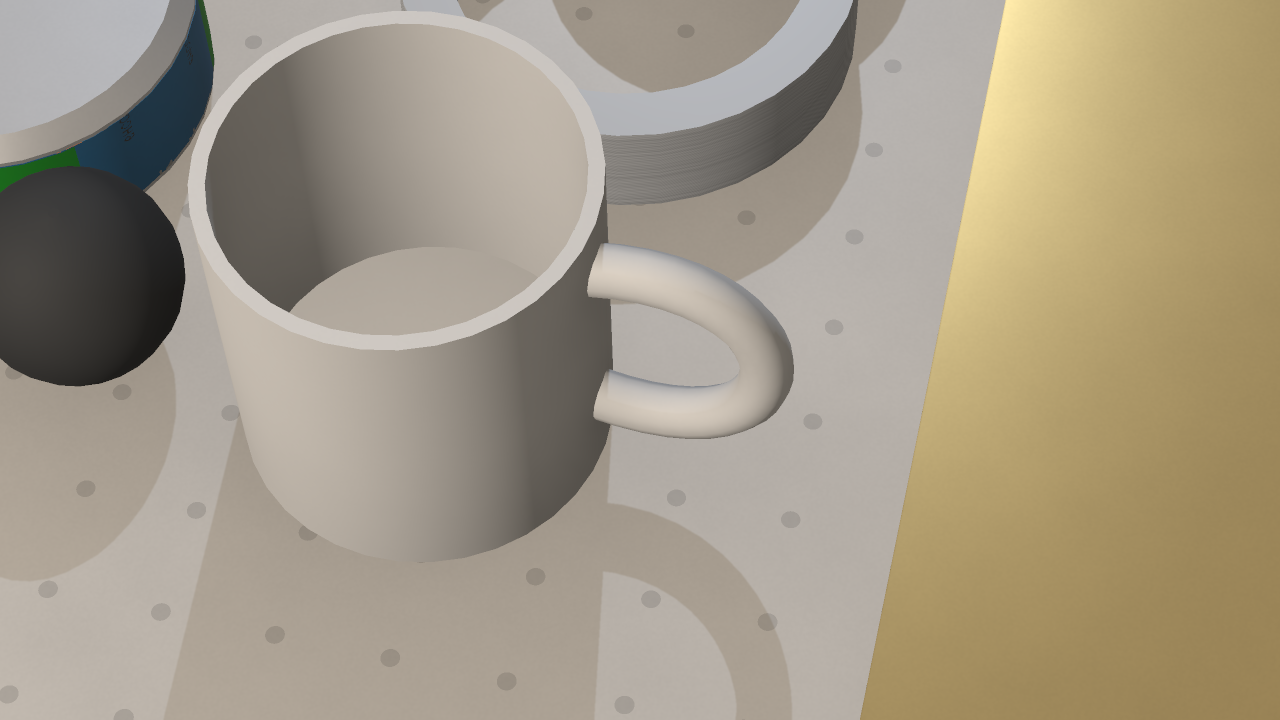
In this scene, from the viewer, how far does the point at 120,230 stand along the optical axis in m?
0.545

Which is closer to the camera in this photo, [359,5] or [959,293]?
[959,293]

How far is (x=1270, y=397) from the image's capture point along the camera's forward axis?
568 millimetres

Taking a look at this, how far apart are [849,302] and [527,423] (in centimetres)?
9.0

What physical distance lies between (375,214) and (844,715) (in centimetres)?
13.7

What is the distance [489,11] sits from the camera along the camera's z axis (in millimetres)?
622

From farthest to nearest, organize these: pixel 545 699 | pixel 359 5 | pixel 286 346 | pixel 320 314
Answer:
pixel 359 5
pixel 320 314
pixel 545 699
pixel 286 346

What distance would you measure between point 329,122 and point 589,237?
0.070m

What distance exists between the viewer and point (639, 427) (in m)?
0.544

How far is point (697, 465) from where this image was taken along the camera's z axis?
56.1 cm

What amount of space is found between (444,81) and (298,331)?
7.1 centimetres

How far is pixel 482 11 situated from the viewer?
622 millimetres

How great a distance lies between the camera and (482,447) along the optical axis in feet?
1.703

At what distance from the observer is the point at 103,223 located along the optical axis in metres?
0.544

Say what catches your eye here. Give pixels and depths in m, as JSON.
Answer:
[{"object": "ball", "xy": [84, 276], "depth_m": 0.540}]

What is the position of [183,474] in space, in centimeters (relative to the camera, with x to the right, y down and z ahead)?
(-8.9, 2.2, 56.2)

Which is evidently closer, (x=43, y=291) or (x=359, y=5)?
(x=43, y=291)

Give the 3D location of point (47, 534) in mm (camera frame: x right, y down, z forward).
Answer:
(-114, 34, 555)
